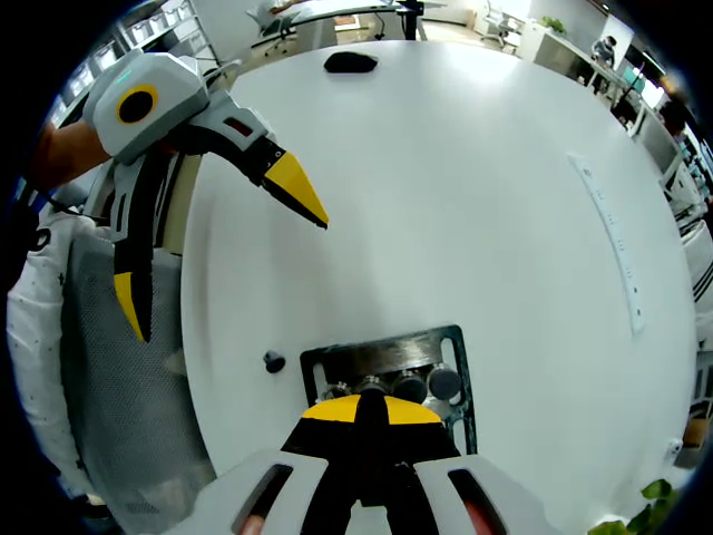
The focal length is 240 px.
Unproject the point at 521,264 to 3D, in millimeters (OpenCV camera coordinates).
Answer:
(154, -20, 200)

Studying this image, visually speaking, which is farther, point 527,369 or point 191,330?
point 191,330

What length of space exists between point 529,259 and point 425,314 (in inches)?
5.06

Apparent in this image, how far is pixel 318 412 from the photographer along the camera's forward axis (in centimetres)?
8.3

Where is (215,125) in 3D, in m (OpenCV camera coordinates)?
(-0.093, -0.097, 0.097)

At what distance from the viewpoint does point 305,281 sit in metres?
0.208

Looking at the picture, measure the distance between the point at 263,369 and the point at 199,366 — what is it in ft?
0.275

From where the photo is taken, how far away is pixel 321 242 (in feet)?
0.707

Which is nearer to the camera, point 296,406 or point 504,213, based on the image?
point 296,406

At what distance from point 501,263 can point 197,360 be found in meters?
0.328

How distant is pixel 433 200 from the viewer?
219 mm

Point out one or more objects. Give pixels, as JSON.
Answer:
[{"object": "vise", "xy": [457, 367]}]

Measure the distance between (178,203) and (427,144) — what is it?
5.395 feet

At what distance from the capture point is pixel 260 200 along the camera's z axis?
23.2 centimetres

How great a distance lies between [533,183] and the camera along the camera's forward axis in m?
0.221

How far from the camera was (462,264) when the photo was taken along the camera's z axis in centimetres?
20.3

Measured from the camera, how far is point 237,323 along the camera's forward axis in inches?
7.99

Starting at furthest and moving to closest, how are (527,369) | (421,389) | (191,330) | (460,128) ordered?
(460,128), (191,330), (527,369), (421,389)
